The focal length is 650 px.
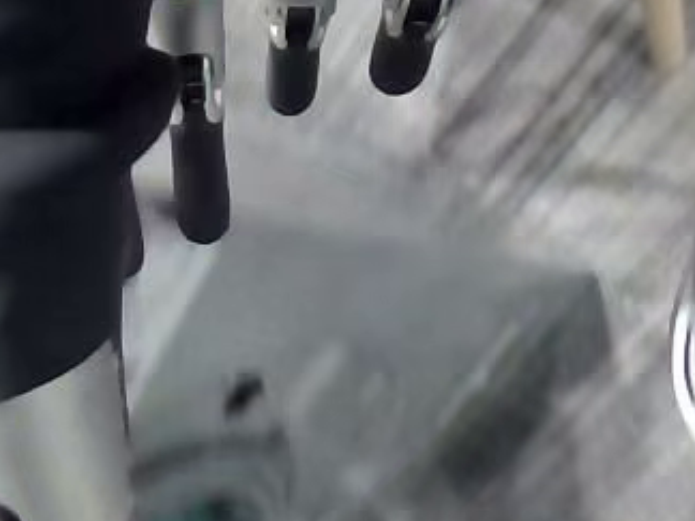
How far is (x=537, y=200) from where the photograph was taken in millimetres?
634

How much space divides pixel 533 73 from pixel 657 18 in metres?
0.156

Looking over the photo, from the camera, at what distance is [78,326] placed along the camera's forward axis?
0.058m

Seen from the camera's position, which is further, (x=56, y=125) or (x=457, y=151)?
(x=457, y=151)

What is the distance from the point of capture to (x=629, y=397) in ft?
1.979

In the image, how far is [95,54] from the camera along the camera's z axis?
4.7cm

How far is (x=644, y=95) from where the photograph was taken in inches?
23.62

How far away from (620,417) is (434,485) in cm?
17.4

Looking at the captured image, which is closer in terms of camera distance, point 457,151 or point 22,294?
point 22,294

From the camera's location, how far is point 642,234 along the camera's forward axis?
0.600 metres

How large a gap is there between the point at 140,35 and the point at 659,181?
606 mm

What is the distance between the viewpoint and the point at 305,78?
6.72 inches

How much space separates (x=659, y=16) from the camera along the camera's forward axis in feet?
1.580

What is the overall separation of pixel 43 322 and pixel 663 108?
0.621m

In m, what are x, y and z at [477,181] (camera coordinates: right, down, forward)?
(0.118, -0.077, 0.656)

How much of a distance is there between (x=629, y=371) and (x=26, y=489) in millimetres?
603

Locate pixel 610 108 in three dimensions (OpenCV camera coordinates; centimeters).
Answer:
(21.7, -13.1, 61.0)

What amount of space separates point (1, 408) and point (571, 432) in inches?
24.31

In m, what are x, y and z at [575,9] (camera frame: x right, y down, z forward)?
(0.196, -0.223, 0.622)

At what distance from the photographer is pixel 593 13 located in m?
0.616
